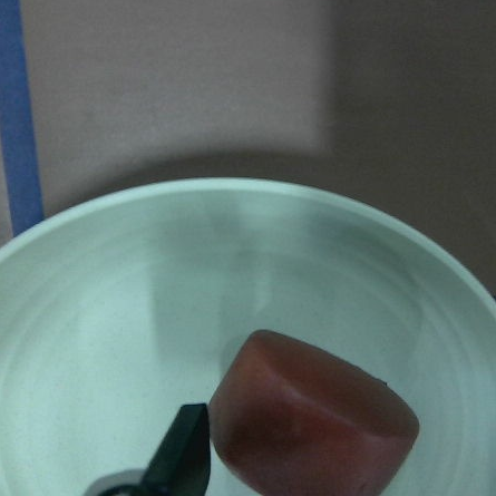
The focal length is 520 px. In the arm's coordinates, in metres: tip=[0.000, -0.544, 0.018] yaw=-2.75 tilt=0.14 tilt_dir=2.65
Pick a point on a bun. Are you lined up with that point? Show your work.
Bun: at (313, 422)
Where the gripper would land: (361, 415)
Error right in the image ~ -0.016 m
Error up in the image ~ 0.010 m
Image right, in the arm's axes = (cos(yaw), sin(yaw)) = (cos(-2.75), sin(-2.75)) = (-0.924, -0.382)
Image up, in the arm's axes = (-sin(yaw), cos(yaw)) = (0.382, -0.924)
Move = error right * image right + error up * image up = -0.016 * (-0.924, -0.382) + 0.010 * (0.382, -0.924) = (0.019, -0.003) m
Goal = tip + move = (0.000, -0.544) + (0.019, -0.003) = (0.019, -0.547) m
Length of the move = sqrt(0.019**2 + (-0.003)**2) = 0.019 m
Lined up (within 0.02 m)? 0.019 < 0.02, so yes
